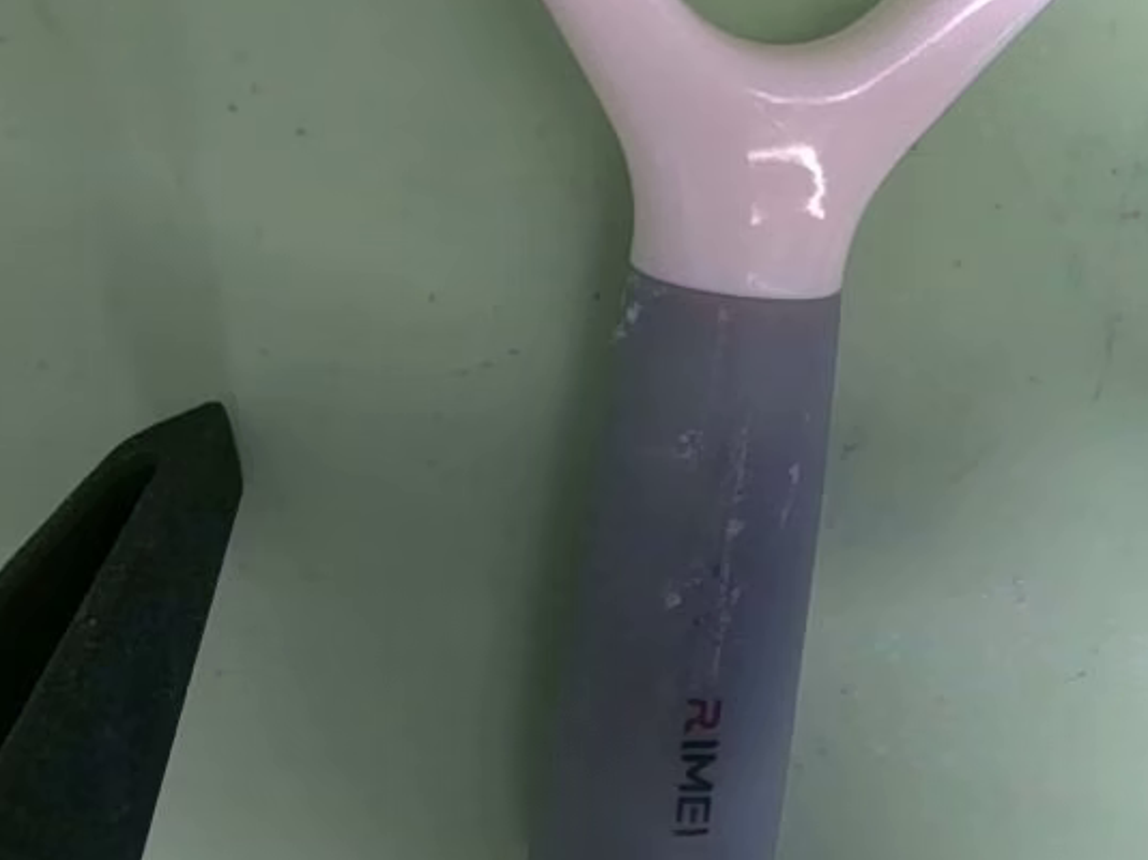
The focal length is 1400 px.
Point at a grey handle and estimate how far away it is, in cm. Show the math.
Pixel: (686, 637)
Opposite edges: (565, 678), (792, 715)
Span in the image = √((792 - 565)² + (715 - 678)²) = 230 px
Real span ≈ 1.9 cm
Depth = focal length × real span / span in the image = 1400 × 1.9 / 230 = 11.6 cm
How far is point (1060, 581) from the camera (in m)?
0.133
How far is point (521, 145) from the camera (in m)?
0.111
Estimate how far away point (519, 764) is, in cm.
13.5
